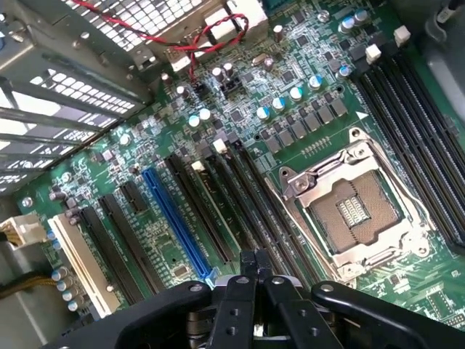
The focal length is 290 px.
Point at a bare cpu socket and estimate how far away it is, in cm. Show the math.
Pixel: (353, 207)
Edges: (329, 156), (386, 262)
Size in the image = sqrt((386 - 329)^2 + (262 - 156)^2) = 120 px
True size: about 8.3 cm
Depth = focal length * true size / size in the image = 290 * 8.3 / 120 = 20.1 cm
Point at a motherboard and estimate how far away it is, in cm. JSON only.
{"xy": [305, 94], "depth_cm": 20.3}
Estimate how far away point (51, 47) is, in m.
0.118
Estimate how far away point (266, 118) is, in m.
0.206
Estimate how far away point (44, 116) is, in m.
0.159
